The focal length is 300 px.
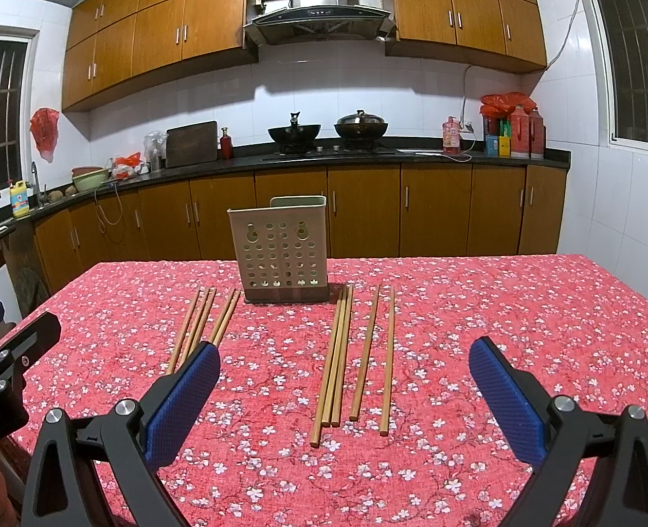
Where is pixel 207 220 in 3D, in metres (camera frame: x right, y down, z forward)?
(-0.652, -0.232, 1.571)

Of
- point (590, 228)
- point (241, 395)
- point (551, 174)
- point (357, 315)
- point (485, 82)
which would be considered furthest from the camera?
point (485, 82)

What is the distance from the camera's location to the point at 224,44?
53.53 inches

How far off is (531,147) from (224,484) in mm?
2216

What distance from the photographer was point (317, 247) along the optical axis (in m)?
0.408

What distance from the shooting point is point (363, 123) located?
5.077ft

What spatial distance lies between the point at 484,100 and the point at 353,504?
7.720 feet

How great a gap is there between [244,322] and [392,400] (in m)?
0.224

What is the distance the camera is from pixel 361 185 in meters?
1.495

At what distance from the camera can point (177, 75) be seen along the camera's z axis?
1.644 metres

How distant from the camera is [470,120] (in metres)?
1.827

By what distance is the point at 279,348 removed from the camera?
13.40 inches

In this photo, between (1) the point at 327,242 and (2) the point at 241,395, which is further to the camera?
(1) the point at 327,242

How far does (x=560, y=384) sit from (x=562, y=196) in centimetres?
187.2

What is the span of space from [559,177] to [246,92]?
217.2 centimetres

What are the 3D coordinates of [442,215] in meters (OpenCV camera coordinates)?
(0.647, -0.262, 1.545)

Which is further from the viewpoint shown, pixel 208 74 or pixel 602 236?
pixel 208 74

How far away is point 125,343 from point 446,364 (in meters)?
0.410

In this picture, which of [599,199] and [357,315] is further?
[599,199]

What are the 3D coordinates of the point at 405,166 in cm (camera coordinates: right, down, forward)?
(41.3, -49.7, 145.2)

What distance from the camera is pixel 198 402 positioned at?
0.091 metres

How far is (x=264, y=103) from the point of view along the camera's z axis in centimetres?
183.9

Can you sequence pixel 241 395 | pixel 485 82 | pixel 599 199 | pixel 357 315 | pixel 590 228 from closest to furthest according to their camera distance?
pixel 241 395 → pixel 357 315 → pixel 599 199 → pixel 590 228 → pixel 485 82
